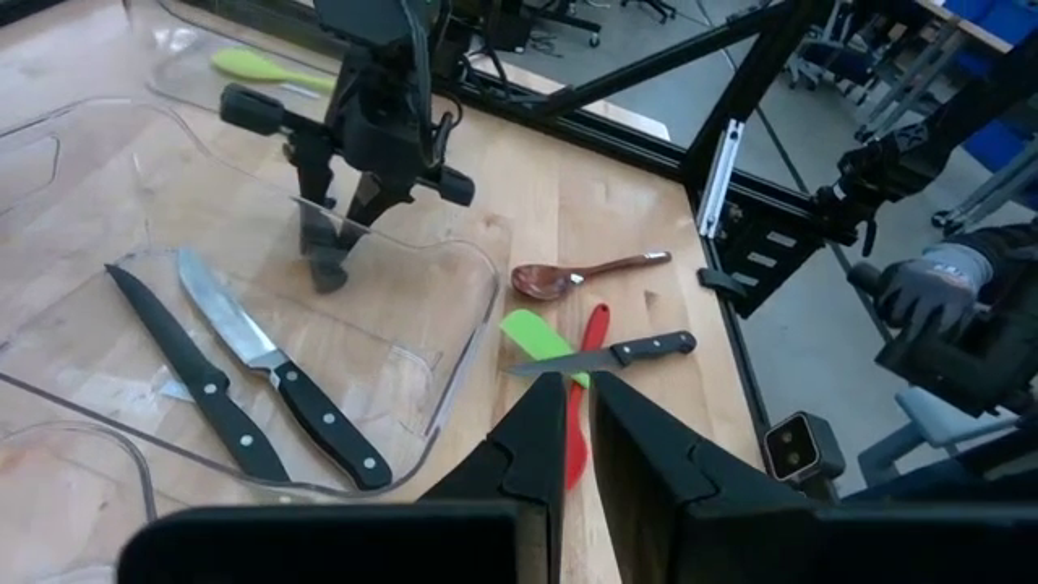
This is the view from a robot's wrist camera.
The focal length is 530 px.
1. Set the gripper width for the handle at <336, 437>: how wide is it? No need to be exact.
~0.02 meters.
